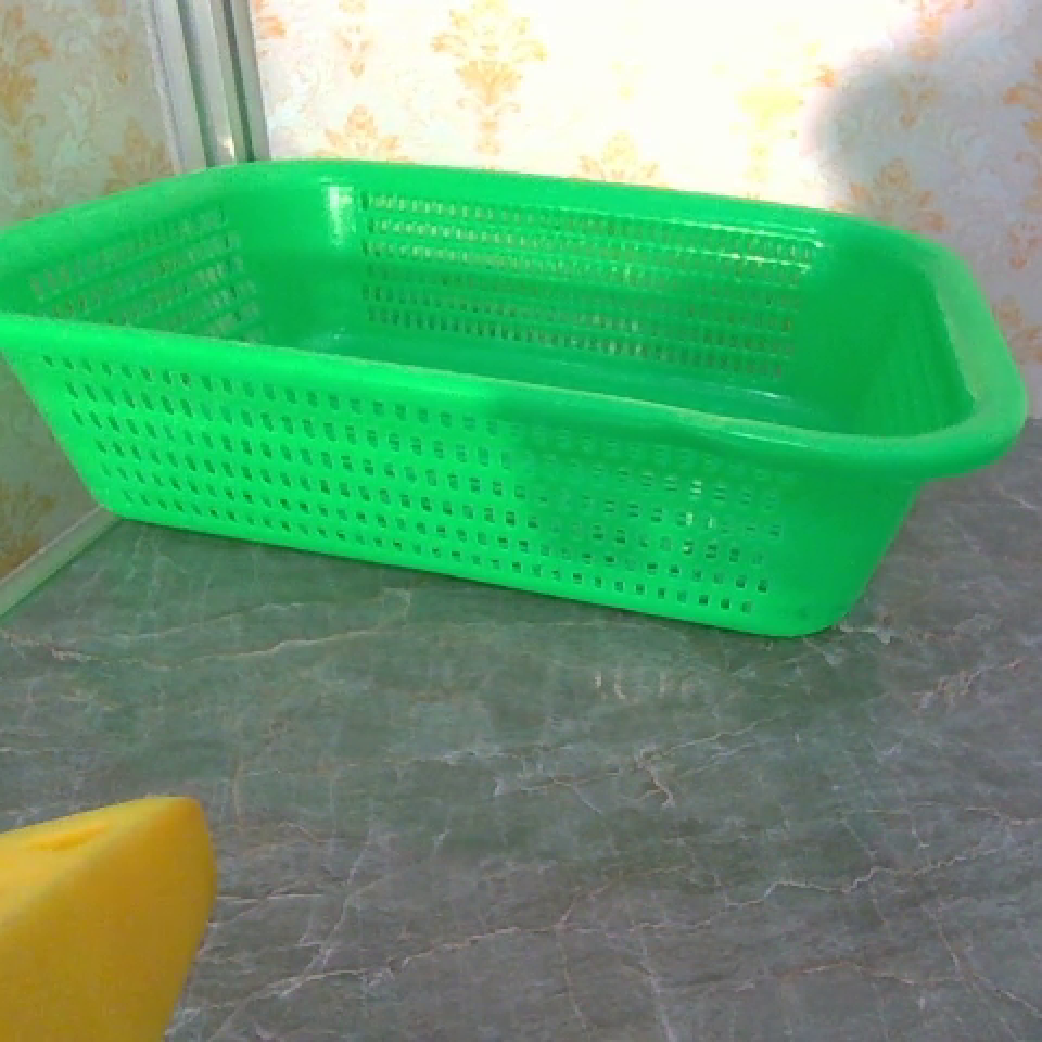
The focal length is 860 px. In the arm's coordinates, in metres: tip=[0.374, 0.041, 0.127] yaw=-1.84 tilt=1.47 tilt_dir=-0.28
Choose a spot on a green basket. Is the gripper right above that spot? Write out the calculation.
Green basket: at (430, 435)
Spot straight below the gripper: below the image
Error right in the image: about -0.055 m
Error up in the image: about 0.167 m
Image right, in the arm's axes = (cos(yaw), sin(yaw)) = (cos(-1.84), sin(-1.84)) = (-0.266, -0.964)
Image up, in the arm's axes = (-sin(yaw), cos(yaw)) = (0.964, -0.266)
Move = error right * image right + error up * image up = -0.055 * (-0.266, -0.964) + 0.167 * (0.964, -0.266) = (0.176, 0.009) m
New position = tip + move = (0.374, 0.041) + (0.176, 0.009) = (0.550, 0.050) m
Length of the move = sqrt(0.176^2 + 0.009^2) = 0.176 m
Lined up (within 0.02 m)? 0.176 >= 0.02, so no
